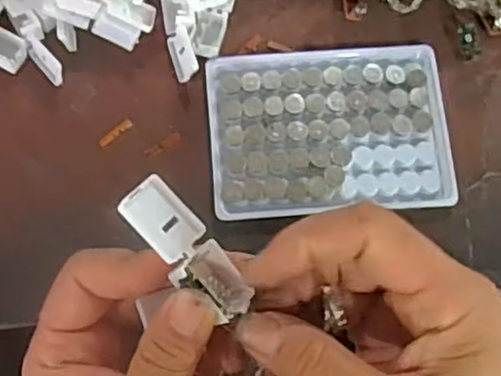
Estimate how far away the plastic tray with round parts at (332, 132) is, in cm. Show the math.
Endpoints: (209, 143), (448, 128)
Physical size ≈ 13.3 cm
Size in pixels = √((448 - 209)² + (143 - 128)²) = 239 px
Focal length ≈ 660 px
Depth = focal length · physical size / size in pixels = 660 · 13.3 / 239 = 36.7 cm
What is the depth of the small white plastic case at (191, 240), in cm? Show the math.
Endpoints: (135, 187), (237, 318)
Physical size ≈ 5.8 cm
Size in pixels = √((237 - 135)² + (318 - 187)²) = 166 px
Depth = focal length · physical size / size in pixels = 660 · 5.8 / 166 = 23.1 cm
